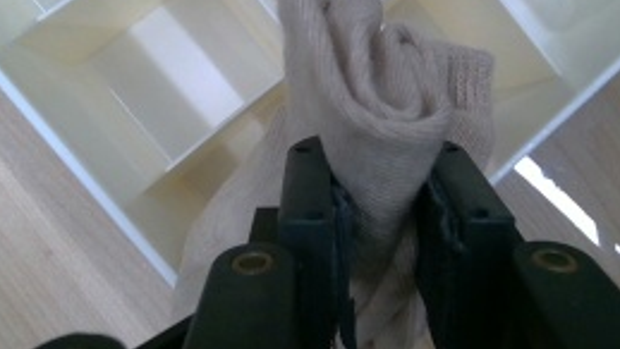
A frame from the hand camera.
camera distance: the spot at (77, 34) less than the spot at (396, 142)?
no
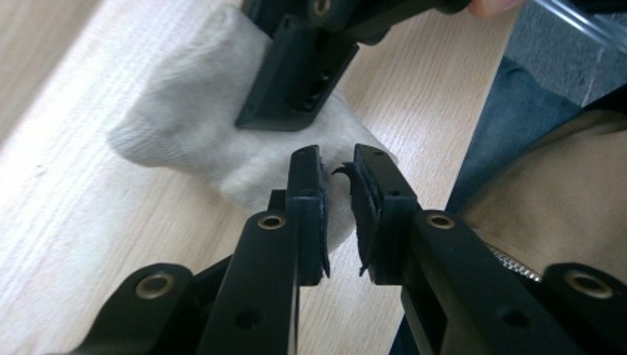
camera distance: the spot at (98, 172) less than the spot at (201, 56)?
no
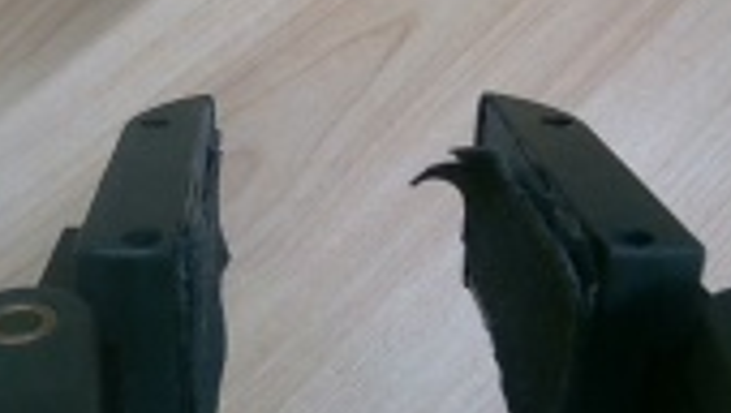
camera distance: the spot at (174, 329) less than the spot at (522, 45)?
yes
